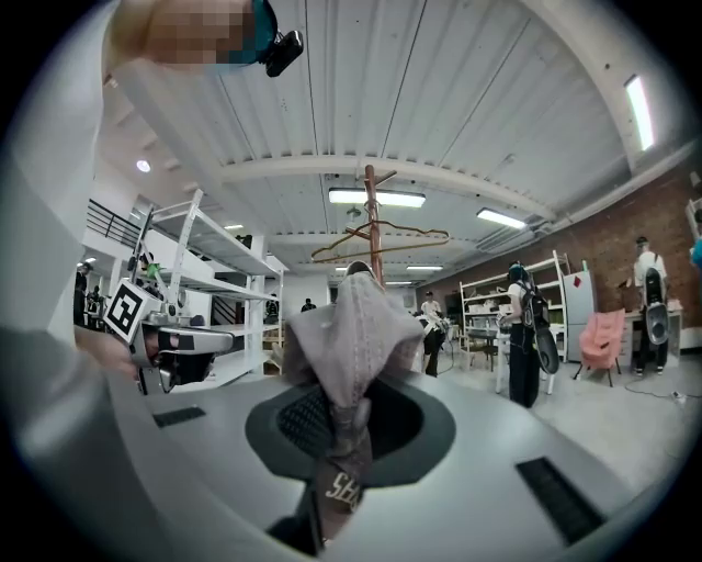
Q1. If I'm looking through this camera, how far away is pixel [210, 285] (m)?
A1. It's about 1.172 m away.

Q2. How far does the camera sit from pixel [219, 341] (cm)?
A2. Estimated at 19.0 cm.

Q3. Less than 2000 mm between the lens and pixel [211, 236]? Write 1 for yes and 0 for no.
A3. 1

